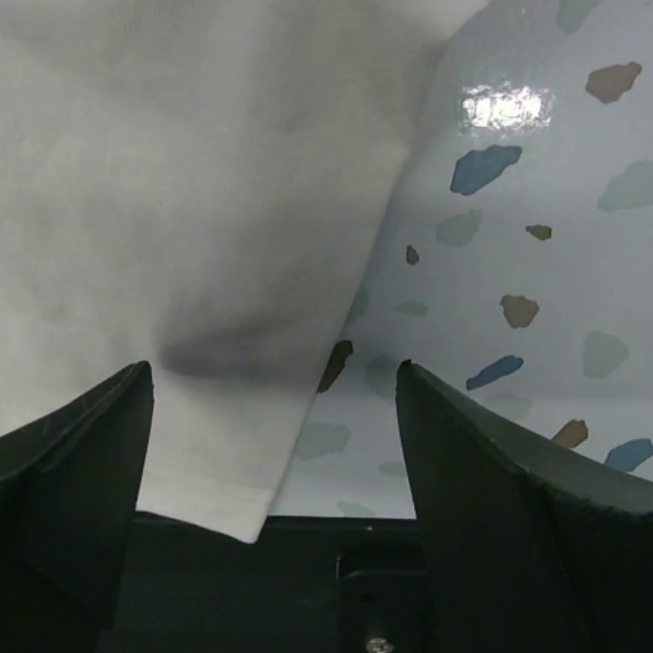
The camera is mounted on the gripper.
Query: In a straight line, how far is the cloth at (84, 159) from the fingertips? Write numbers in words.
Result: Three inches.
